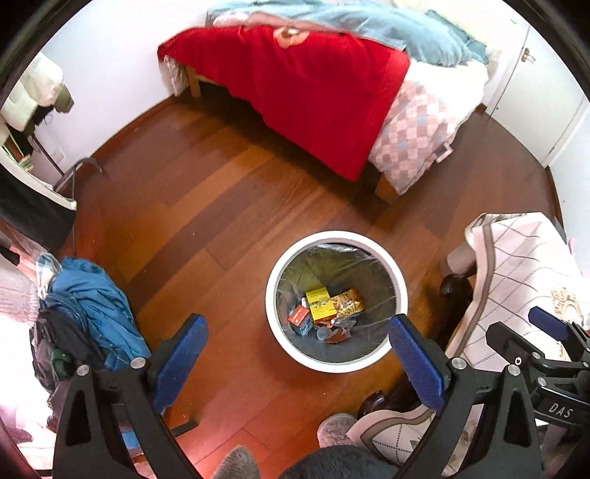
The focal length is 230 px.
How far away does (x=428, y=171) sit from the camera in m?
0.859

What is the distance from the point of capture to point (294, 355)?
320 millimetres

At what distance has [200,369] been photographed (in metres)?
0.529

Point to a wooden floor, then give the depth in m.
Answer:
[191, 206], 0.750 m

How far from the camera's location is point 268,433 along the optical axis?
1.510ft

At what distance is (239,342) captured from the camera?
56.9 cm

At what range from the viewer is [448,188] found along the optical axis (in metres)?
0.824

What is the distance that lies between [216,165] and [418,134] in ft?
2.442

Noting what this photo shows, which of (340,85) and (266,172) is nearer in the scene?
(340,85)

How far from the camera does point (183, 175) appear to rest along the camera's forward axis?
32.20 inches

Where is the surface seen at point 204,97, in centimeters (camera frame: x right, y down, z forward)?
(-58.9, -97.2, 110.5)

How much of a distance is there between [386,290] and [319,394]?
343 millimetres

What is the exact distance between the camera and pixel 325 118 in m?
0.595

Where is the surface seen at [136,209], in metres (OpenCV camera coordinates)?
(-0.658, -0.166, 0.749)

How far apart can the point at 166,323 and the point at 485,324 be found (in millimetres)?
800

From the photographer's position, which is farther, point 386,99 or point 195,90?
point 195,90

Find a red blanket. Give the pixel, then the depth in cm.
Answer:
[306,88], 55.7 cm

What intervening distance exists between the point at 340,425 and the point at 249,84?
1.135 meters

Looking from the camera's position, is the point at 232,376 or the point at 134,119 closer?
the point at 232,376
